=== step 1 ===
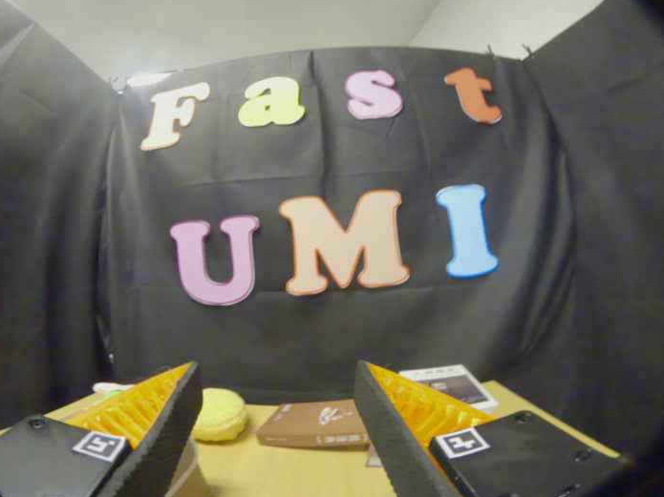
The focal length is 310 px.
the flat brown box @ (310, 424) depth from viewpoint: 528 mm.
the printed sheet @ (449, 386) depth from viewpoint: 560 mm.
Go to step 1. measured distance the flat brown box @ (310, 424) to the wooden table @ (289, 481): 155 mm.
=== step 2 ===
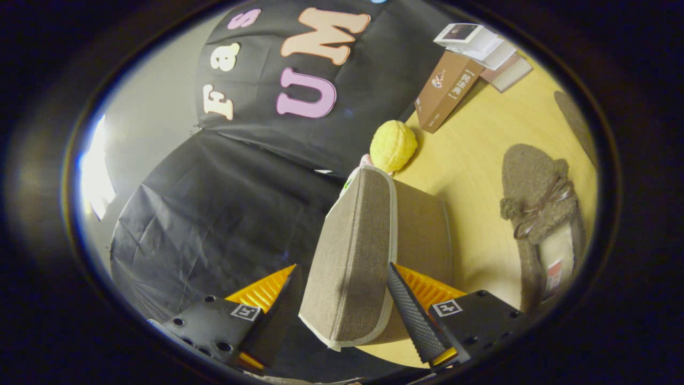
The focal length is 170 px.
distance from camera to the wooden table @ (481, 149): 232 mm.
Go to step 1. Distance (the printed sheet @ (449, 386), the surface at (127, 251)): 1087 mm.
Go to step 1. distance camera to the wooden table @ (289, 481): 384 mm.
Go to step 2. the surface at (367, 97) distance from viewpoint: 645 mm.
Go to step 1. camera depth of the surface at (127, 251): 939 mm.
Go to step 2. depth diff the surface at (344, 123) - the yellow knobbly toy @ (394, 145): 384 mm.
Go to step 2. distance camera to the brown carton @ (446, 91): 267 mm.
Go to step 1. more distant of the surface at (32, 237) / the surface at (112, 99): The surface at (112, 99).
